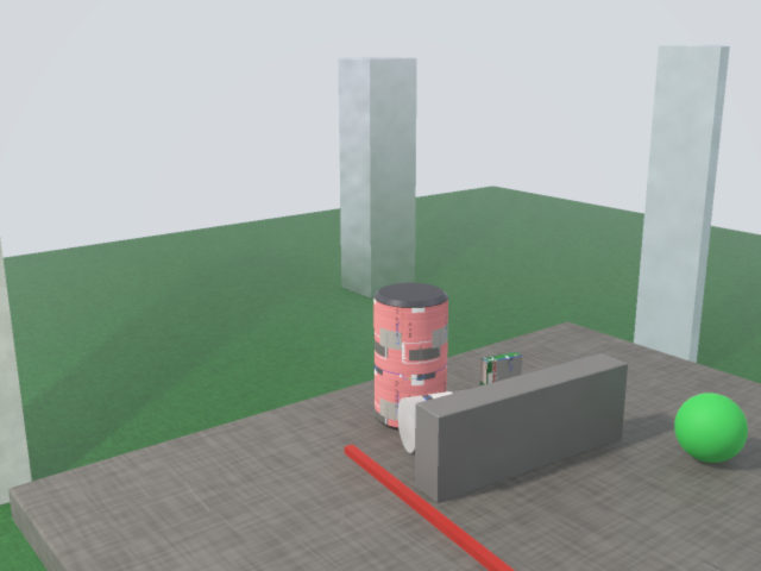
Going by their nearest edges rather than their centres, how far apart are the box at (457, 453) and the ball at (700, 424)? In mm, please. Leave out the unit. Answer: 43
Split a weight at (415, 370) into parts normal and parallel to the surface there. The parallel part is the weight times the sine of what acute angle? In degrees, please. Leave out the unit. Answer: 90
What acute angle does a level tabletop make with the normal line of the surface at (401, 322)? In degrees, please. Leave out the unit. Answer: 0
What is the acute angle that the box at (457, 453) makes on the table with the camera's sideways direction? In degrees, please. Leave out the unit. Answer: 32
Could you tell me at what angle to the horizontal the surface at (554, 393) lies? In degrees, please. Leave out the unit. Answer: 90
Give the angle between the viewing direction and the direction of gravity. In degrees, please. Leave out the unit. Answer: 74
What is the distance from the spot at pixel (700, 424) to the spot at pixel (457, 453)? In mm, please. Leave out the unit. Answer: 203
